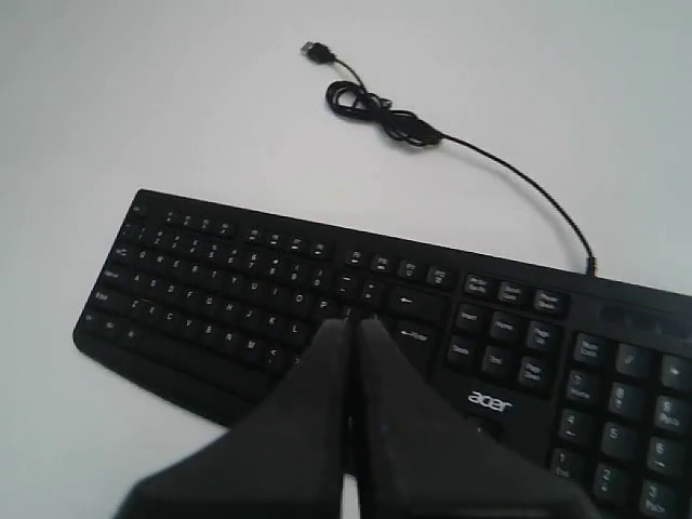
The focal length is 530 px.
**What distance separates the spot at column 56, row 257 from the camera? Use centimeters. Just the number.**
49.7

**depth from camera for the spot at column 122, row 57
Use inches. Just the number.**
23.3

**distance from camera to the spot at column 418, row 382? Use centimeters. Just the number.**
8.9

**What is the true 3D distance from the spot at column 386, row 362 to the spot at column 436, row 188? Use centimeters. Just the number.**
29.4

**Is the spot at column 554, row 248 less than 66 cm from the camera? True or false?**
True

